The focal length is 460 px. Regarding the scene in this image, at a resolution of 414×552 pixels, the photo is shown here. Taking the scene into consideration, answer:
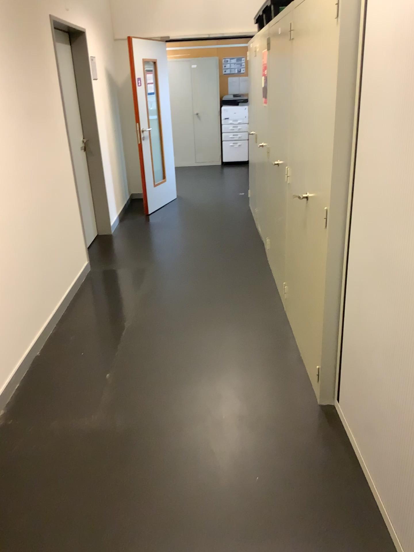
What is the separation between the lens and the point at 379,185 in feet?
5.05

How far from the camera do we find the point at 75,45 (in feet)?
14.3

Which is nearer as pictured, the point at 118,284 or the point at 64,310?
the point at 64,310

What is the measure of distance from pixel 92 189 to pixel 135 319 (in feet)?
6.62

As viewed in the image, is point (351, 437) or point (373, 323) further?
point (351, 437)

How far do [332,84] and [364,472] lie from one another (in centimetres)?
155

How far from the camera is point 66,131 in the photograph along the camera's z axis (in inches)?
156

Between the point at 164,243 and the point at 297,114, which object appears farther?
the point at 164,243

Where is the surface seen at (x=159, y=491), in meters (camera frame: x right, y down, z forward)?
(-0.19, 0.89, 1.84)

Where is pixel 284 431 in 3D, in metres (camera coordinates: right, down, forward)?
(0.36, 0.75, 2.13)

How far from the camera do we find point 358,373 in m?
1.85

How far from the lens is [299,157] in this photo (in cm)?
250

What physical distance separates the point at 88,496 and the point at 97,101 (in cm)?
420

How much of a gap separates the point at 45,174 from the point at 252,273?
5.98 feet

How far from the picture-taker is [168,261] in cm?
427

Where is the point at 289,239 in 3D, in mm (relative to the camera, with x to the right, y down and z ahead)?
(530, -196, 2934)

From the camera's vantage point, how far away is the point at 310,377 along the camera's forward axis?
8.06 feet

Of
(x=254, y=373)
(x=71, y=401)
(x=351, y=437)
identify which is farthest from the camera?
(x=254, y=373)

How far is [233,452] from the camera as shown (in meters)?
2.02

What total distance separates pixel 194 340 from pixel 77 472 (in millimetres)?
1149

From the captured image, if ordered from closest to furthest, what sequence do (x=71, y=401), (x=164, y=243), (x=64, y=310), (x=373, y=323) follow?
(x=373, y=323) < (x=71, y=401) < (x=64, y=310) < (x=164, y=243)

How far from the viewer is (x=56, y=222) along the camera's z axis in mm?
3256

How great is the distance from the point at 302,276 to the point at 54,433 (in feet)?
4.93
